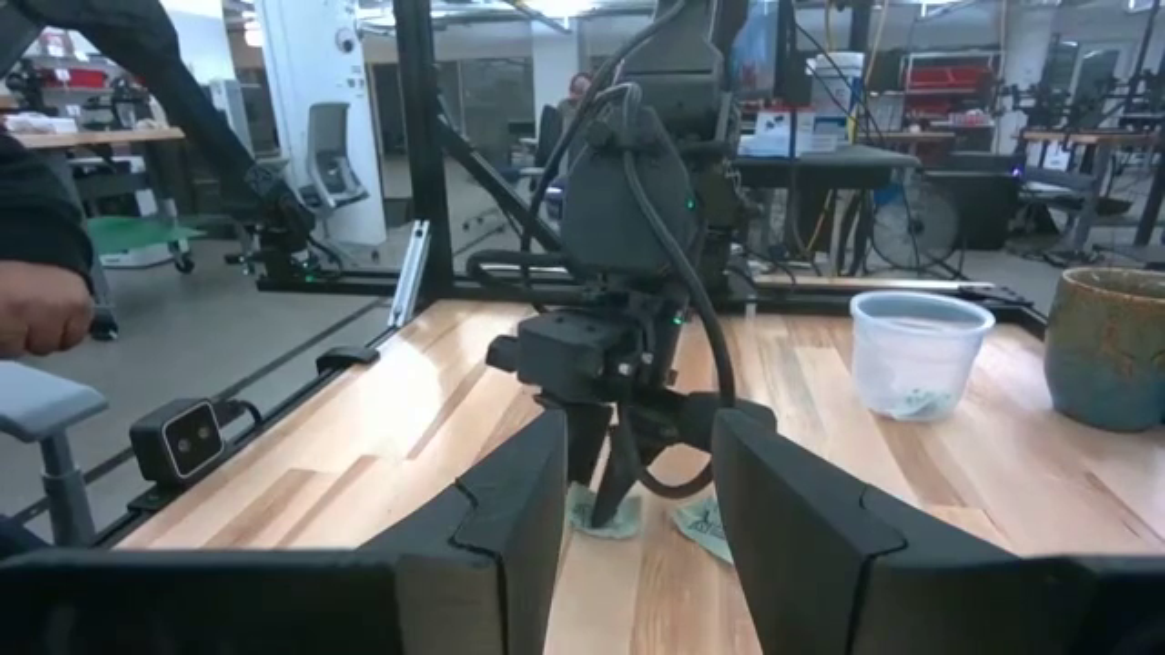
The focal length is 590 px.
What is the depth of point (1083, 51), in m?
3.347
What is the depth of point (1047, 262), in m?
3.446
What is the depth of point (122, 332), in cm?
309.5
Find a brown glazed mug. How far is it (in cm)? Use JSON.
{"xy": [1105, 321], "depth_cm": 44.0}
